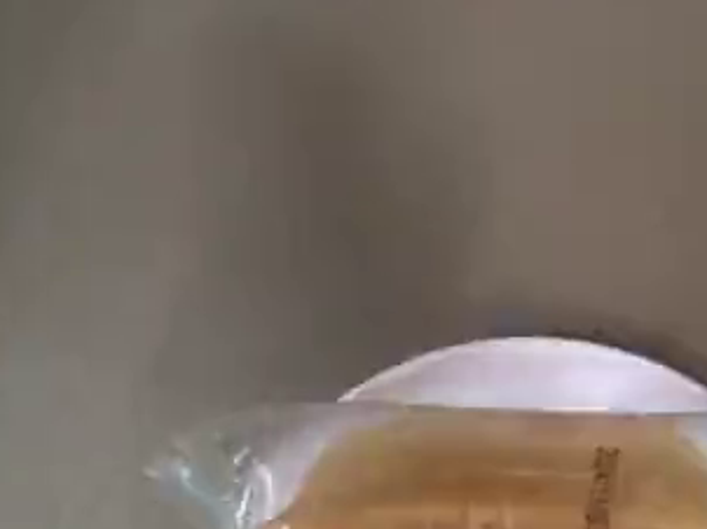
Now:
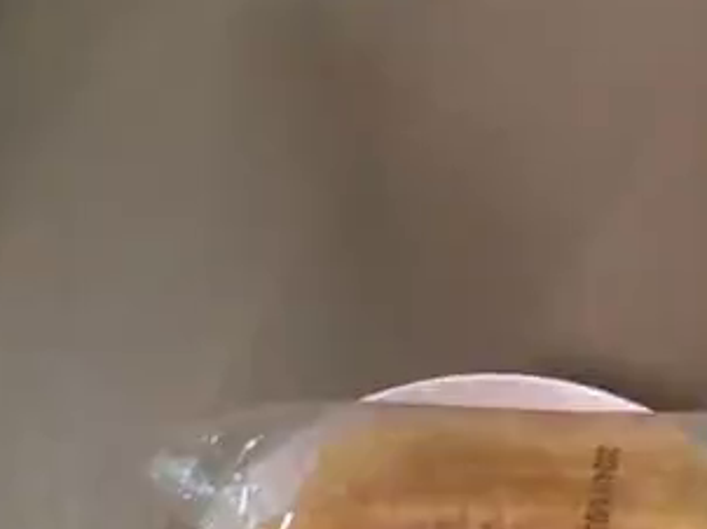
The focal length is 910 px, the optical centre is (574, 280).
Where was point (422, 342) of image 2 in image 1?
[414, 321]
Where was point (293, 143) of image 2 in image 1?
[267, 149]
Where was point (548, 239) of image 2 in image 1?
[520, 212]
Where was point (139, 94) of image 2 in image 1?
[109, 117]
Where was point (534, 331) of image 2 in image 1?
[517, 298]
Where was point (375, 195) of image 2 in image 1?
[352, 189]
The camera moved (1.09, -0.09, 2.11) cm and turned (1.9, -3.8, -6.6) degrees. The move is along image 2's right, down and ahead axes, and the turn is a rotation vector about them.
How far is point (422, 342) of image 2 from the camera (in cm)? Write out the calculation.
Match in image 1: (414, 321)
Lens distortion: small
Without the rotation = (414, 321) rotated by (-1.9, 3.8, 6.6) degrees = (470, 336)
Disparity in x = 470 − 422 = 48 px
Pixels from centre = 470 − 574 = -104 px
Depth = (focal length × move right − pixels from centre × move ahead) ÷ disparity = (910 × 1.09 − (-104) × 2.11) ÷ 48 = (991.9 − (-219.44)) ÷ 48 = 1211.34 ÷ 48 = 25.2 cm
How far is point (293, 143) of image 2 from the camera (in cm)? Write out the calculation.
Match in image 1: (267, 149)
Lens distortion: small
Without the rotation = (267, 149) rotated by (-1.9, 3.8, 6.6) degrees = (349, 152)
Disparity in x = 349 − 293 = 56 px
Pixels from centre = 349 − 574 = -225 px
Depth = (focal length × move right − pixels from centre × move ahead) ÷ disparity = (910 × 1.09 − (-225) × 2.11) ÷ 56 = (991.9 − (-474.75)) ÷ 56 = 1466.65 ÷ 56 = 26.2 cm
